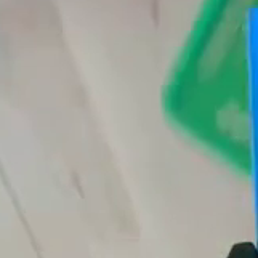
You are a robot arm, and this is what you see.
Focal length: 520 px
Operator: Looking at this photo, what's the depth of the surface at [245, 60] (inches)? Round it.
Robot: 7 inches
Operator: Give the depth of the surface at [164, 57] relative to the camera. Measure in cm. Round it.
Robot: 24 centimetres
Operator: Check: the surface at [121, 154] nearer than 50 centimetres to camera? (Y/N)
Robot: Y
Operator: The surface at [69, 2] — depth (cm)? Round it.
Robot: 26 centimetres
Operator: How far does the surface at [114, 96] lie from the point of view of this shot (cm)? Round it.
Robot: 26 centimetres
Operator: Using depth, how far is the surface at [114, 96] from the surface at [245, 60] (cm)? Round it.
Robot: 10 centimetres
